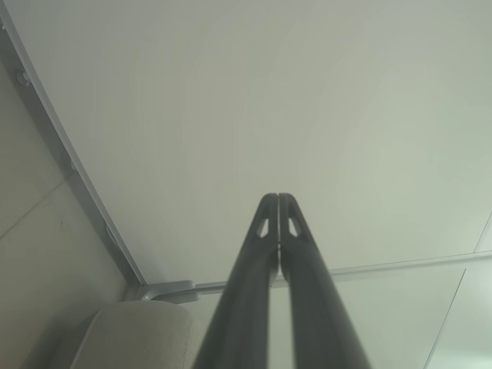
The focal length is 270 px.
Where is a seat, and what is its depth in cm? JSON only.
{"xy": [138, 333], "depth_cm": 56.6}
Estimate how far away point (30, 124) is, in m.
0.615
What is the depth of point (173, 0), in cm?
49.9
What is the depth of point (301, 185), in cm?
75.5
